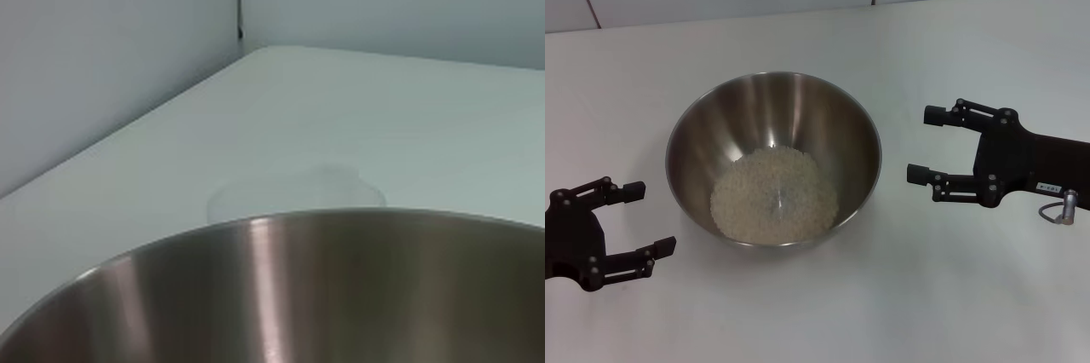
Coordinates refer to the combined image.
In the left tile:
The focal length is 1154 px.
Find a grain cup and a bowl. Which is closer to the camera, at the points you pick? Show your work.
Grain cup: pixel (295, 188), depth ≈ 65.2 cm
Bowl: pixel (261, 308), depth ≈ 40.1 cm
Compare the depths: 40.1 < 65.2
Closer to the camera: bowl
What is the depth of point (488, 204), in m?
0.626
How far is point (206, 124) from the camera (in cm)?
75.7
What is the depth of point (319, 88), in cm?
82.0
